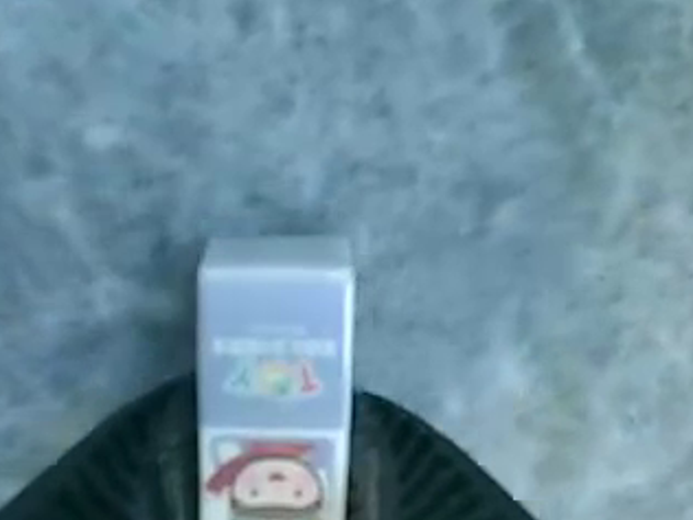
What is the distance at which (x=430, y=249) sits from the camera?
116 millimetres

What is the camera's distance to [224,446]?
10.6 cm

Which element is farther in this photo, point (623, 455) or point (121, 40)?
point (623, 455)

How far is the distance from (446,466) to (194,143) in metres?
0.045

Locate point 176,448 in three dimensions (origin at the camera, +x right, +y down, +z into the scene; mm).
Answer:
(-19, 21, 109)

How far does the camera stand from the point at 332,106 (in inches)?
4.31

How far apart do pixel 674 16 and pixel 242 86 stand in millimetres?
49

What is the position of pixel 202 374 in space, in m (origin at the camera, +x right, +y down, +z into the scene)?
(-0.015, 0.012, 0.103)

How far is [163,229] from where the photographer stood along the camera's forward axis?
111 millimetres

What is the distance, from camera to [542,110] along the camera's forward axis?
113 millimetres

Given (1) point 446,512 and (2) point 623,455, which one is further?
(2) point 623,455

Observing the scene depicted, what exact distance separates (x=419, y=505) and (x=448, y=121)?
42mm

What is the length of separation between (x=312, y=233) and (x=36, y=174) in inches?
1.23

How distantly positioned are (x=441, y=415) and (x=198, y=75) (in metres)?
0.050

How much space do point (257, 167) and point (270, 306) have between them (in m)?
0.018

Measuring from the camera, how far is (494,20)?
0.357 ft

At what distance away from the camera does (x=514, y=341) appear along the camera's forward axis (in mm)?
120

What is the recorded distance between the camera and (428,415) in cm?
12.2

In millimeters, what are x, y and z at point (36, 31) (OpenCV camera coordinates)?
(-33, -24, 104)

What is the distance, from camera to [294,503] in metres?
0.108
